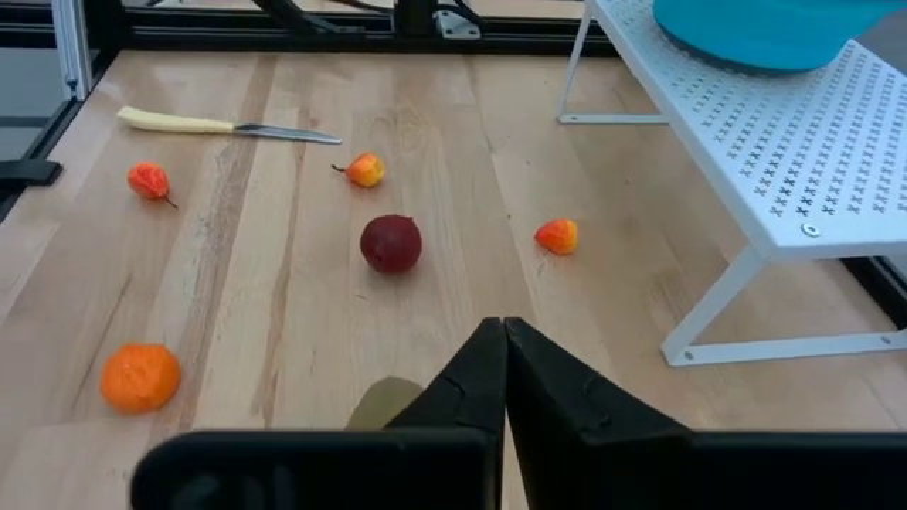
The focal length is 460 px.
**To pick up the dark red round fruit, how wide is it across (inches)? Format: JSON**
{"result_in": 2}

